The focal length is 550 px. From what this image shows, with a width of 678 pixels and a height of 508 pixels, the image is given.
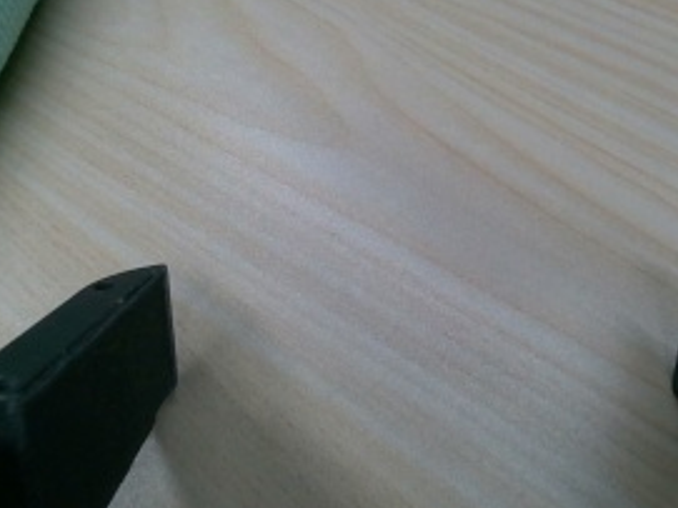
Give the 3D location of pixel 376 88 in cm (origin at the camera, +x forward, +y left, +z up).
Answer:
(13.0, -0.9, 4.0)

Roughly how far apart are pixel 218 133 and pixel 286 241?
3.3cm

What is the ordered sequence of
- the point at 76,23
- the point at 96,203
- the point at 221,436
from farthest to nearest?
the point at 76,23 → the point at 96,203 → the point at 221,436

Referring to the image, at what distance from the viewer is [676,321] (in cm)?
10.0

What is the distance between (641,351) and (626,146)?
4.8 centimetres

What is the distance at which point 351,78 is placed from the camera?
0.432ft

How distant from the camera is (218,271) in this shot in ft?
0.362

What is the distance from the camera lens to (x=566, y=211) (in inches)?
4.40

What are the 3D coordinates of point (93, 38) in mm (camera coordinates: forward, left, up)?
(142, 63, 56)

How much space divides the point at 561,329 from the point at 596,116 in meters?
0.055

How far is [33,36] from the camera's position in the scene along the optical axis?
0.144 m

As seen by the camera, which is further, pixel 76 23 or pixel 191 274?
pixel 76 23

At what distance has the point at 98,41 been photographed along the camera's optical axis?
0.142m

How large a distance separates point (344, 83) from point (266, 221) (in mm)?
41

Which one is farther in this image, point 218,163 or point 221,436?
point 218,163

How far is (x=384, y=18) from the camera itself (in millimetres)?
141

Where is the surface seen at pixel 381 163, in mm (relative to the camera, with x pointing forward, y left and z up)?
(120, -10, 20)

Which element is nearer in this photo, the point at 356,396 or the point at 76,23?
the point at 356,396

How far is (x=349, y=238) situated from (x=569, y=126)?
0.058 m

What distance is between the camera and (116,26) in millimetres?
144

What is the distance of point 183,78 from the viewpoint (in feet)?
0.441

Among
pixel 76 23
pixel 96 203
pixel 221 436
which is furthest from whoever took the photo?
pixel 76 23

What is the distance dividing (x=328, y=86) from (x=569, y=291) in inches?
2.85
